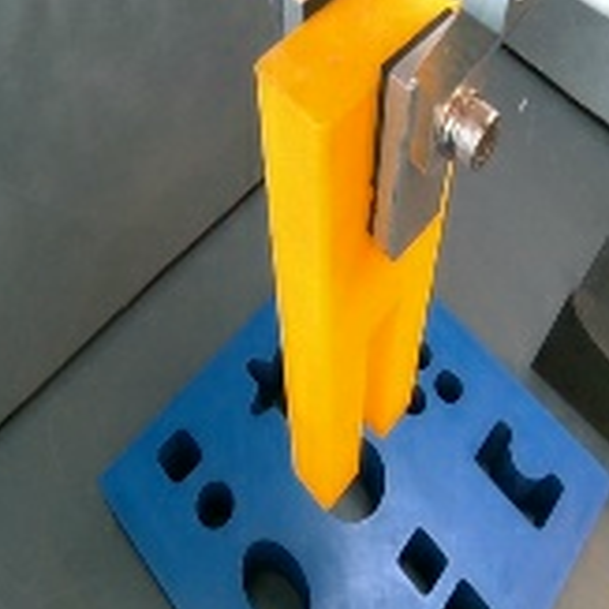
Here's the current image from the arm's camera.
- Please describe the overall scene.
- A yellow-orange gripper with two pointed prongs extends down over a blue board that contains cut-outs of various shapes. A metal bracket with a bolt is attached to the side of the gripper. The board rests on a grey surface, and part of a dark object is visible at the right edge.
- depth from camera for the blue block near (x=188, y=513)
- 34.5 centimeters
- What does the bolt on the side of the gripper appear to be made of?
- Metal
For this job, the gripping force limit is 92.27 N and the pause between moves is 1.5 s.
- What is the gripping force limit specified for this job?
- 92.27 N
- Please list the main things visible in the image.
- Two-pronged gripper, metal bracket with bolt, board with cut-outs, grey surface
